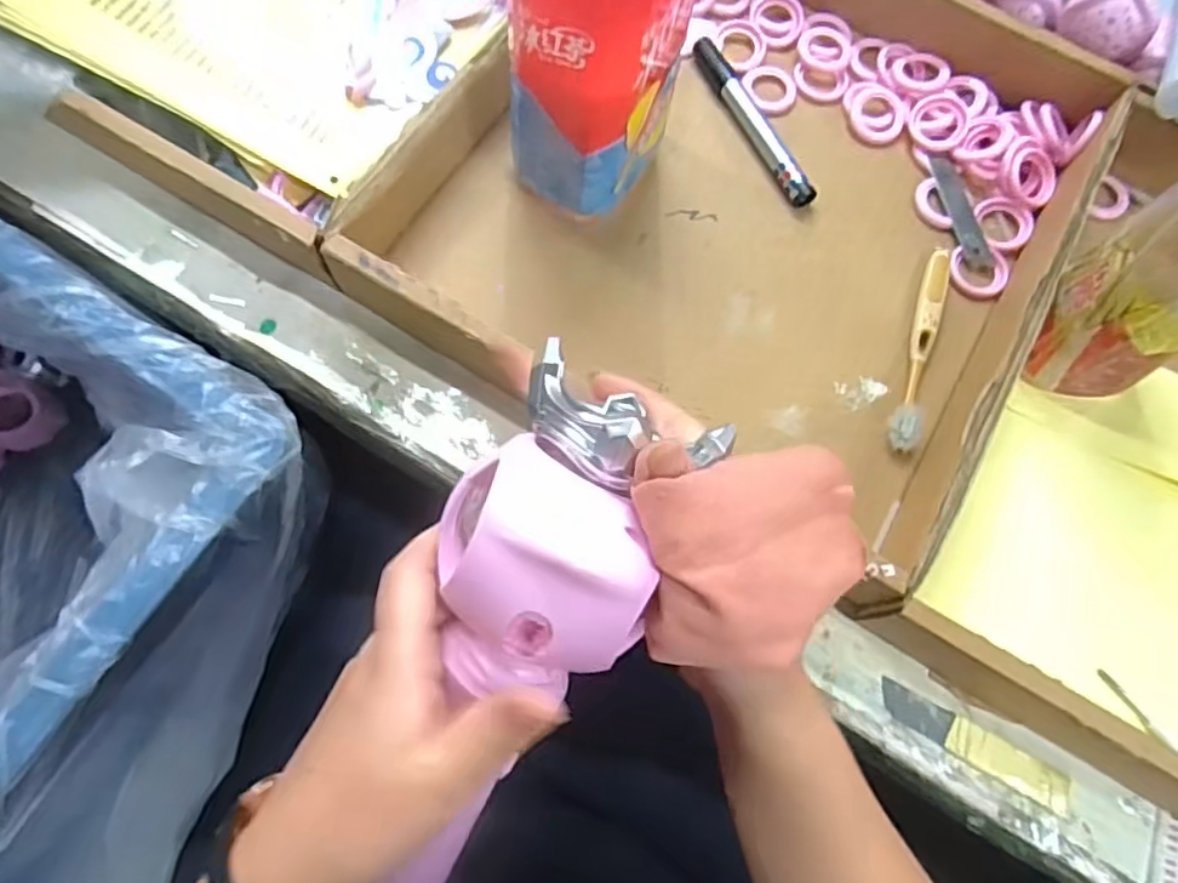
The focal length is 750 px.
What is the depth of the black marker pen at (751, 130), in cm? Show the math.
Edge pixels: (696, 40), (808, 205)
Real size across the view ≈ 13.0 cm
Size in the image = √((808 − 696)² + (205 − 40)²) = 199 px
Distance from the camera = focal length × real size / size in the image = 750 × 13.0 / 199 = 49.0 cm
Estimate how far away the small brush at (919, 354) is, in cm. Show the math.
Edge pixels: (942, 247), (900, 454)
Real size across the view ≈ 12.6 cm
Size in the image = √((942 − 900)² + (454 − 247)²) = 211 px
Distance from the camera = focal length × real size / size in the image = 750 × 12.6 / 211 = 44.8 cm
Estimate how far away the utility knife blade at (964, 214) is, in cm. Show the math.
Edge pixels: (936, 154), (984, 272)
Real size across the view ≈ 8.1 cm
Size in the image = √((984 − 936)² + (272 − 154)²) = 127 px
Distance from the camera = focal length × real size / size in the image = 750 × 8.1 / 127 = 47.8 cm
